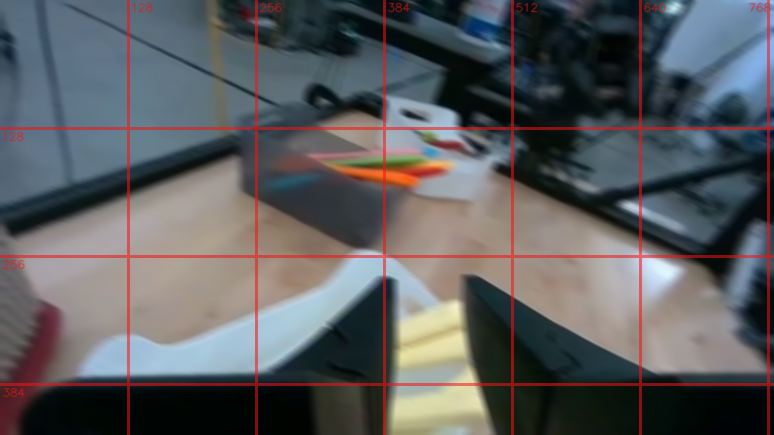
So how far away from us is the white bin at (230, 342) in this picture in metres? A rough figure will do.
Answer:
0.24
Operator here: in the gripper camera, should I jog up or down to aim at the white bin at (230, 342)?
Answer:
down
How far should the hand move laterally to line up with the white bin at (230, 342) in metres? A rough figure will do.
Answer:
0.11 to the left
